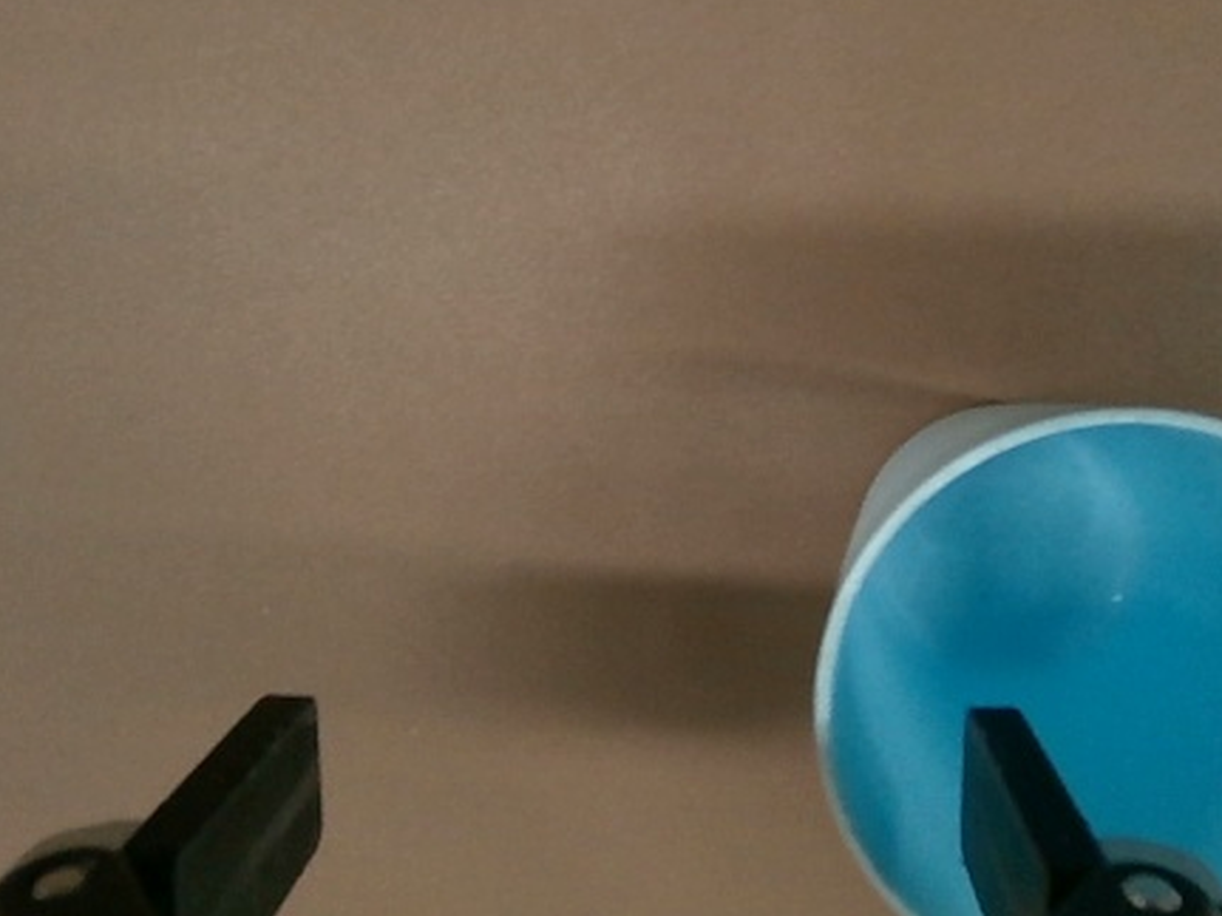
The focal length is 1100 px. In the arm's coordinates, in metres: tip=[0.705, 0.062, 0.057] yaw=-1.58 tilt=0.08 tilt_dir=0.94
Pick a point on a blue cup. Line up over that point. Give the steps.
Blue cup: at (1209, 633)
Where the gripper would land: (682, 636)
Gap right in the picture ≈ 0.095 m
Gap up in the picture ≈ 0.008 m
Picture right, in the arm's axes = (cos(yaw), sin(yaw)) = (cos(-1.58), sin(-1.58)) = (-0.009, -1.000)
Picture up, in the arm's axes = (-sin(yaw), cos(yaw)) = (1.000, -0.009)
Move = gap right × picture right + gap up × picture up = 0.095 × (-0.009, -1.000) + 0.008 × (1.000, -0.009) = (0.007, -0.095) m
Target = tip + move = (0.705, 0.062) + (0.007, -0.095) = (0.712, -0.033) m
Length of the move = √(0.007² + (-0.095)²) = 0.095 m
Lined up before the move (within 0.02 m)? 0.095 ≥ 0.02, so no
